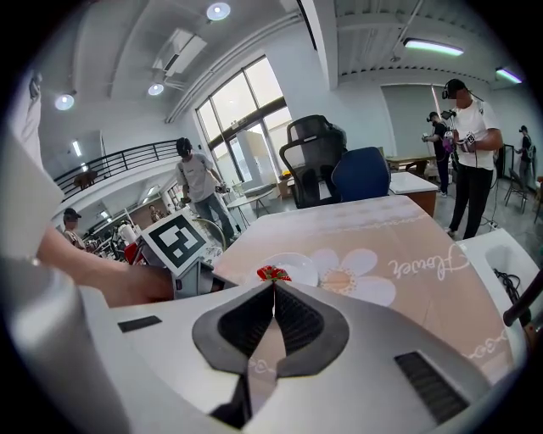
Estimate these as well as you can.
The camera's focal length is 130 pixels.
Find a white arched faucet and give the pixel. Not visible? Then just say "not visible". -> not visible
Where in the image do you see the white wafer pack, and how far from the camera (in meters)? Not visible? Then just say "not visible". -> not visible
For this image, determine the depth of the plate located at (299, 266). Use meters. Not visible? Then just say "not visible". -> 0.26m
